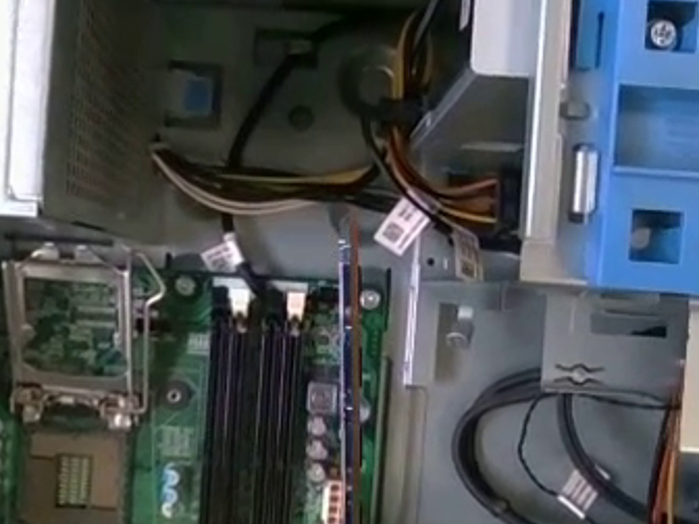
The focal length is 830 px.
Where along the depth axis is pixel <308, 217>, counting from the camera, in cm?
33.2cm.
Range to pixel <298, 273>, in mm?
330mm.
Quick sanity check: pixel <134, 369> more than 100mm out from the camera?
Yes.
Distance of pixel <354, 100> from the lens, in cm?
33.5cm.
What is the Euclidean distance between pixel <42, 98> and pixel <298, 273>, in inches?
6.5in.
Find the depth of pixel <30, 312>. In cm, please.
31.1cm.
